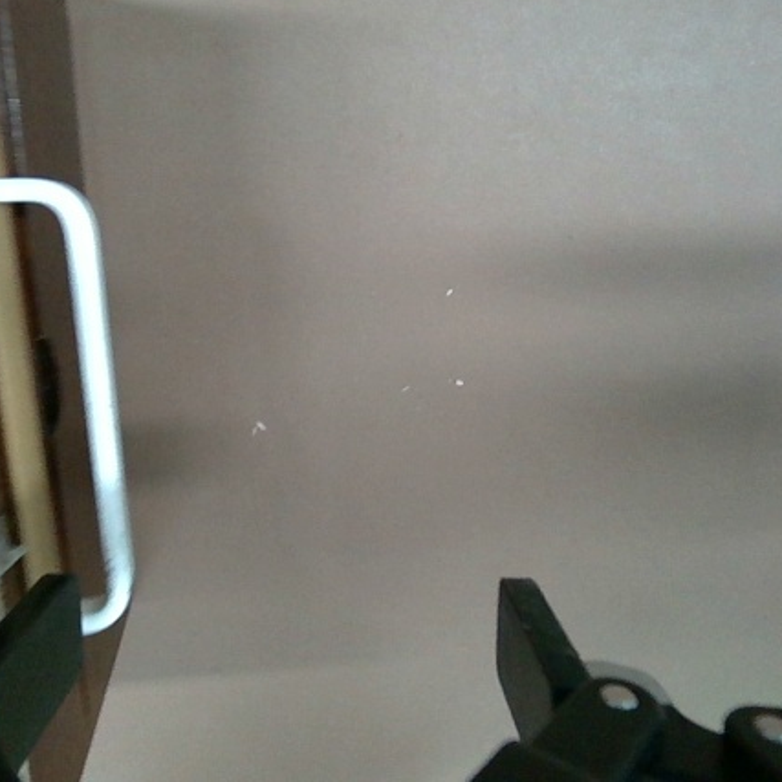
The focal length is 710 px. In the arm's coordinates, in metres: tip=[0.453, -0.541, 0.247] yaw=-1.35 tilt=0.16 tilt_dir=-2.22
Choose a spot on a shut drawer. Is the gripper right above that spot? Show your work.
Shut drawer: at (0, 400)
Going straight down, the gripper lands at: (270, 369)
Offset right in the image ≈ -0.091 m
Offset up in the image ≈ 0.032 m, ignoring height (the point only appears below the landing spot because of the viewpoint)
Image right, in the arm's axes = (cos(yaw), sin(yaw)) = (cos(-1.35), sin(-1.35)) = (0.219, -0.976)
Image up, in the arm's axes = (-sin(yaw), cos(yaw)) = (0.976, 0.219)
Move = offset right × image right + offset up × image up = -0.091 × (0.219, -0.976) + 0.032 × (0.976, 0.219) = (0.011, 0.096) m
New position = tip + move = (0.453, -0.541) + (0.011, 0.096) = (0.464, -0.445) m
Distance to move = √(0.011² + 0.096²) = 0.097 m
Lined up (within 0.02 m)? 0.097 ≥ 0.02, so no
